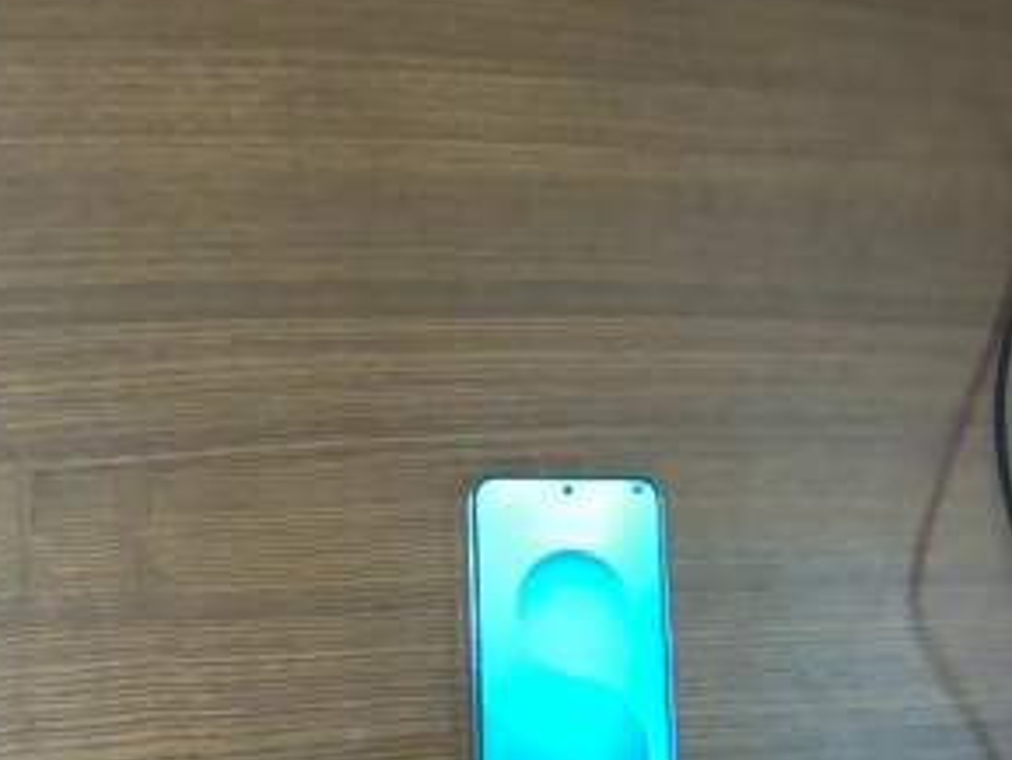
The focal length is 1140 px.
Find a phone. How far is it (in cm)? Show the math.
Pixel: (572, 698)
Edge pixels: (474, 698), (670, 690)
Span in the image = √((670 - 474)² + (698 - 690)²) = 196 px
Real span ≈ 6.9 cm
Distance = focal length × real span / span in the image = 1140 × 6.9 / 196 = 40.1 cm
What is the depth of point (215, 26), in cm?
40.3
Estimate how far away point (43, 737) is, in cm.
35.6
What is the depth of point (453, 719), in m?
0.383
